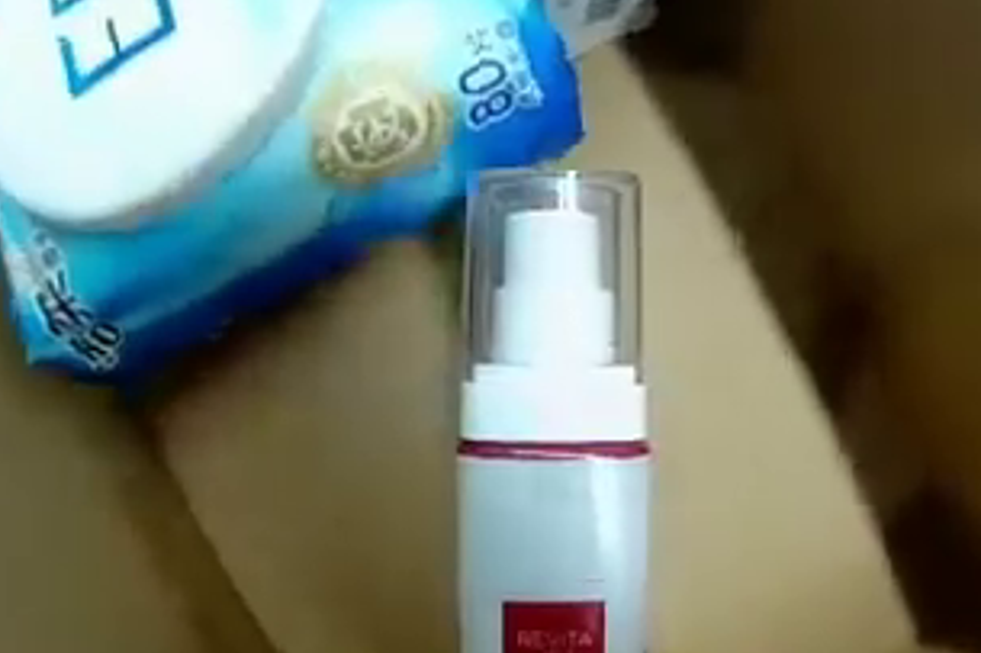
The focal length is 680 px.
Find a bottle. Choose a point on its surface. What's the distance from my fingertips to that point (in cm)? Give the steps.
Where the fingertips would meet: at (590, 641), depth ≈ 12.8 cm
Bottle: at (554, 439), depth ≈ 9.3 cm
Ahead = object depth - fingertip depth = 9.3 - 12.8 = -3.5 cm
Right of the fingertips ≈ -0.8 cm
Down from the fingertips ≈ -4.5 cm
Distance = √(ahead² + right² + down²) = √((-3.5)² + (-0.8)² + (-4.5)²) = 5.8 cm
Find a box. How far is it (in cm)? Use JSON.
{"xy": [976, 365], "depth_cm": 10.0}
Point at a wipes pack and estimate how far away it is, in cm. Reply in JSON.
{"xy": [262, 30], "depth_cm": 7.0}
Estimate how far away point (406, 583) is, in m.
0.13
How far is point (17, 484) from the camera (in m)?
0.08
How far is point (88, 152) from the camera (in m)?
0.07
